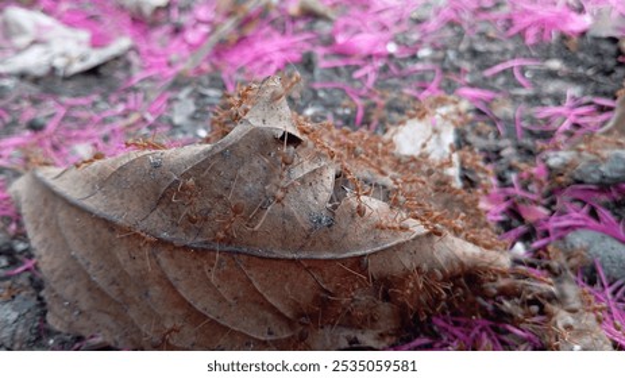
viewer distance to the plant debris seen at (274, 243) (cm)	17.3
the spot at pixel (516, 176) distance from lens (cm)	23.0
estimated depth of the spot at pixel (278, 301) (cm)	17.8
